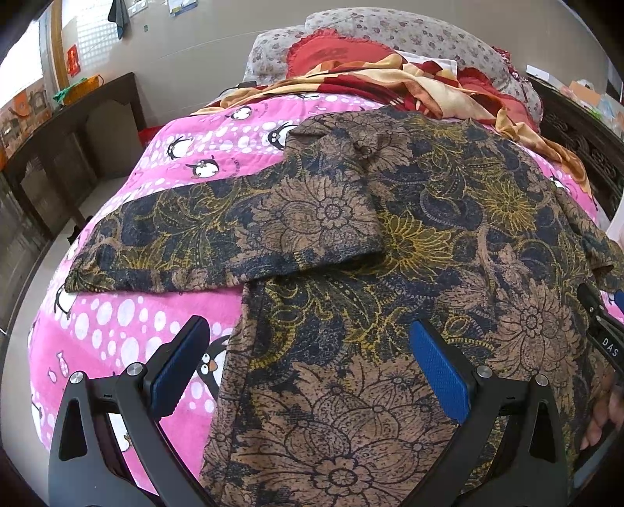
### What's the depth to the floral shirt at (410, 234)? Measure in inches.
7.9 in

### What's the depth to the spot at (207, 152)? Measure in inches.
11.1 in

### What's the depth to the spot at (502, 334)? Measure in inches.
5.2 in

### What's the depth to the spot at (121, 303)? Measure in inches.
6.1 in

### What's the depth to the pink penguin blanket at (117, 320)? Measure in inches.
5.6 in

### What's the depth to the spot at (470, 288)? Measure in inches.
6.3 in

